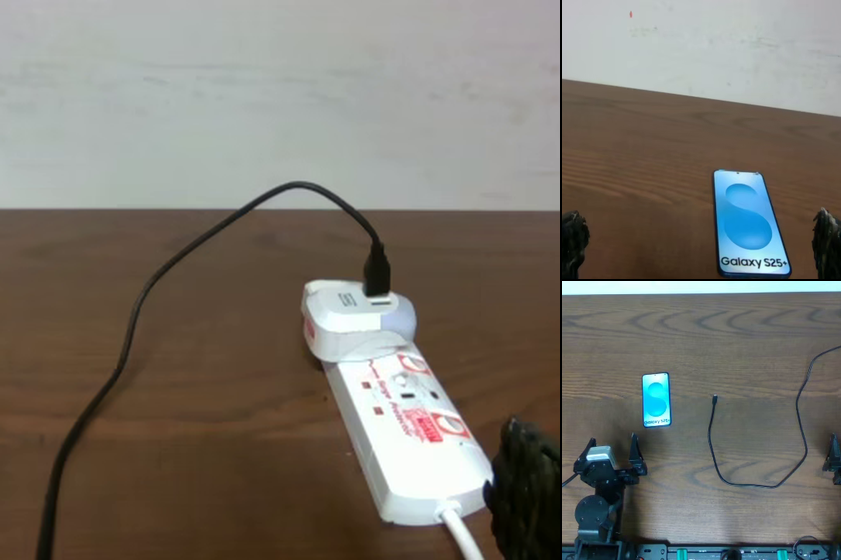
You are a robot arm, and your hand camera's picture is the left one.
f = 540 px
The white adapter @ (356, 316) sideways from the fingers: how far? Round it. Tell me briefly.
Around 0.09 metres right.
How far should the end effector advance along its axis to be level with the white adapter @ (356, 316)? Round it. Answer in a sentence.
That'd be 0.23 metres.
